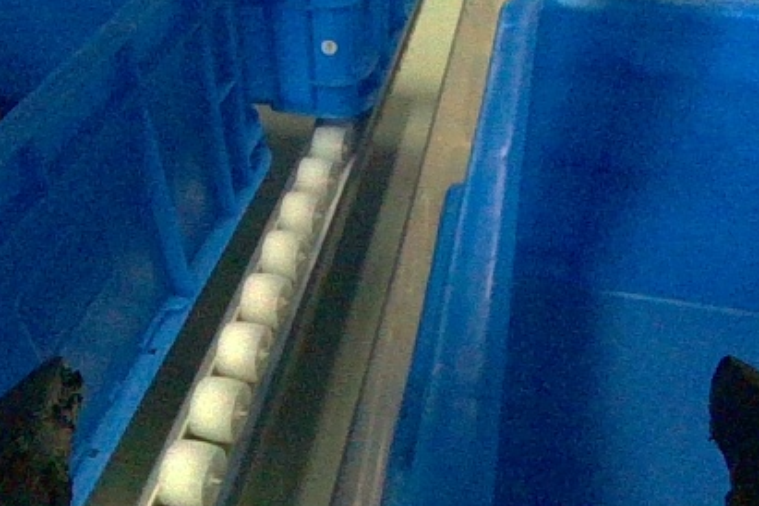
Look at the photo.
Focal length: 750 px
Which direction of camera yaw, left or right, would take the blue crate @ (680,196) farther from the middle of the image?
Left.

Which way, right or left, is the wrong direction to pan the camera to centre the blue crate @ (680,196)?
Left.

